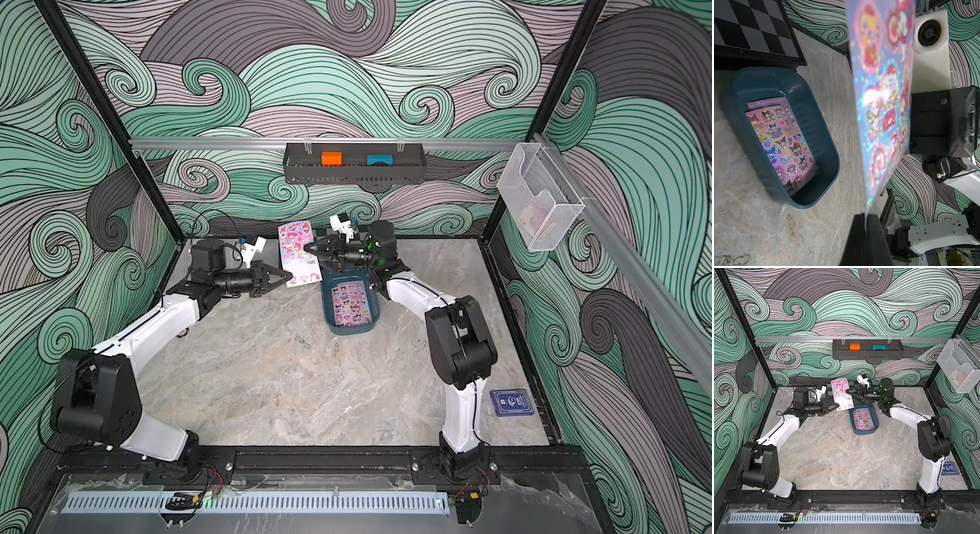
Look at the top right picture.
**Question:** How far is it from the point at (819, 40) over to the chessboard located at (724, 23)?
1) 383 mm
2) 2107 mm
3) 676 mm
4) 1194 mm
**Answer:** 1) 383 mm

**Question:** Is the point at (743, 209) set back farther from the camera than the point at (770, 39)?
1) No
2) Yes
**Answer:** 1) No

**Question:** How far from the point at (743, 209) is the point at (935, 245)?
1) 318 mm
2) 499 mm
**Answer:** 2) 499 mm

